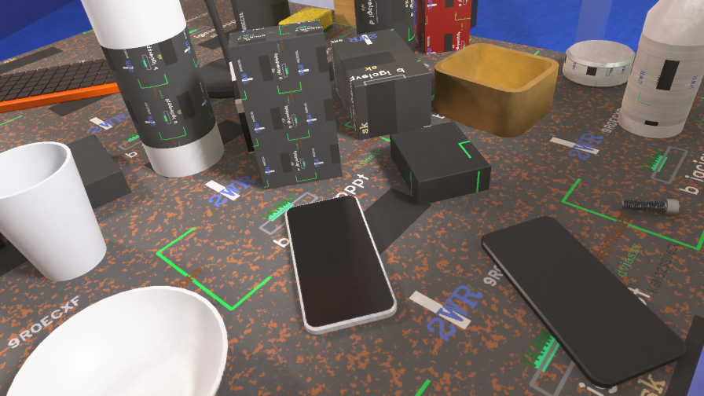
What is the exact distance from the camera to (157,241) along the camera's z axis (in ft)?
1.577

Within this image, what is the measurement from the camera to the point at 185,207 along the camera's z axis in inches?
20.48

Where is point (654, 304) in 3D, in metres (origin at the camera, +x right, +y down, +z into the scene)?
(0.231, 0.081, 0.371)

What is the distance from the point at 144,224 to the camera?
50.4cm

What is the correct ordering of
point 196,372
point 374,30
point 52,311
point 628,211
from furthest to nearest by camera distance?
point 374,30 → point 628,211 → point 52,311 → point 196,372

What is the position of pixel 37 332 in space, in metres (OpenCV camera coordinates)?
(-0.263, 0.113, 0.405)

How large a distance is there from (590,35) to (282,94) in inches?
58.10

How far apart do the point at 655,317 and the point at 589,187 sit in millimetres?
165

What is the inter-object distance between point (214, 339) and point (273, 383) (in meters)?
0.054

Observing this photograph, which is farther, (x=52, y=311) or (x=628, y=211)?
(x=628, y=211)

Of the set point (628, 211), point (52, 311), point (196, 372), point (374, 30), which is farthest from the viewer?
point (374, 30)

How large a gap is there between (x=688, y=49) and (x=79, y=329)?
0.597 metres

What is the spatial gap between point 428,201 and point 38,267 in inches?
14.51

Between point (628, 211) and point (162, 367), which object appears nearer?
point (162, 367)

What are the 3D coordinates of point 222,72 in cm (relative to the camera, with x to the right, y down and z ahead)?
(-19.9, -19.3, 74.6)

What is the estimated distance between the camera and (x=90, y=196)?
523 mm

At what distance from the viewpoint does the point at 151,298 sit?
376mm

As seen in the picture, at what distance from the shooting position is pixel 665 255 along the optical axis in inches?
16.03

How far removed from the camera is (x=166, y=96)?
1.658ft

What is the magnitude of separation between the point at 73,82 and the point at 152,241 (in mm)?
446

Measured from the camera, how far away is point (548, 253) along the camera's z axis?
0.410 meters

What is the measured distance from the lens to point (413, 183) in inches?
19.09
